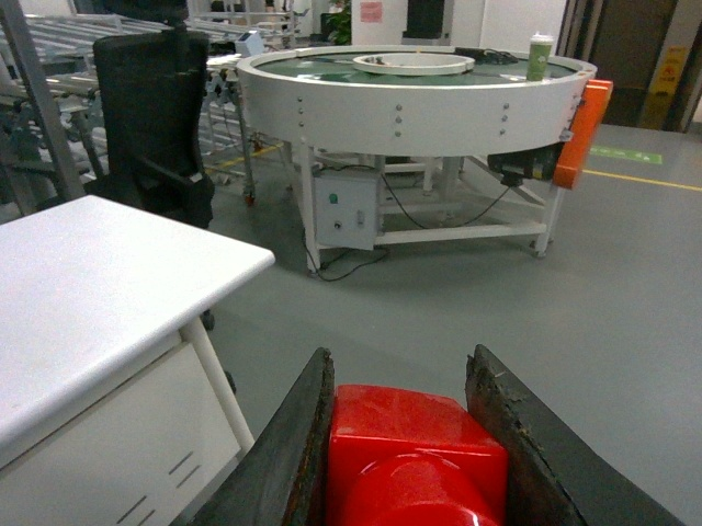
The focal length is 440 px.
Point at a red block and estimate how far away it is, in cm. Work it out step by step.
Location: (410, 457)
Endpoints: (329, 455), (506, 455)
Size in the image = 506 - 329 = 177 px
Physical size ~ 3.2 cm
Depth = focal length * physical size / size in the image = 440 * 3.2 / 177 = 8.0 cm
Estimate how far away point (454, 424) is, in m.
0.08
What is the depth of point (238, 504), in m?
0.06
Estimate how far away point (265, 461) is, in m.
0.07
